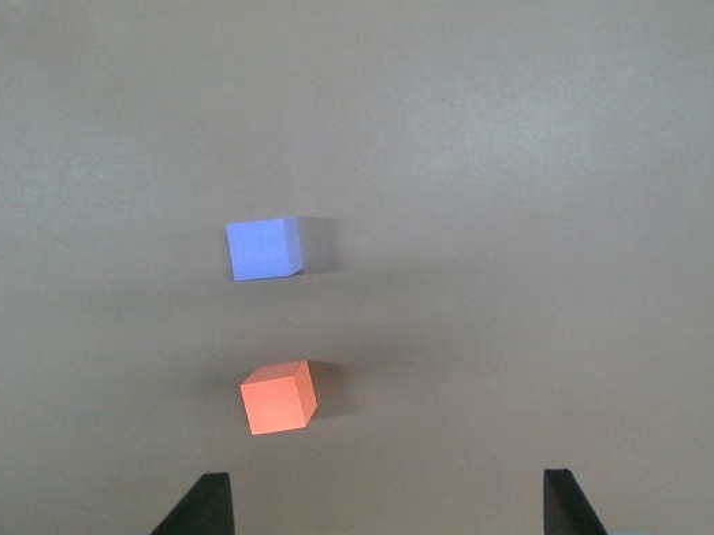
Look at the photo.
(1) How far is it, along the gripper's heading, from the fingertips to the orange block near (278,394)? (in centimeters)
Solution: 40cm
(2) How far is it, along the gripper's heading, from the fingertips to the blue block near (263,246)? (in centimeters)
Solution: 39cm
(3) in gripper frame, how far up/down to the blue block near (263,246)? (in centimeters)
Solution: up: 6cm
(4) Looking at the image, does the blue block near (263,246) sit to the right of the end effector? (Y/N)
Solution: N
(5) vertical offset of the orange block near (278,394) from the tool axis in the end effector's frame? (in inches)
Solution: down: 4in
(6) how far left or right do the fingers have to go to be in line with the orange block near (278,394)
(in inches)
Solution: left: 6in
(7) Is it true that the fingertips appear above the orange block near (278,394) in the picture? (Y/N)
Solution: N
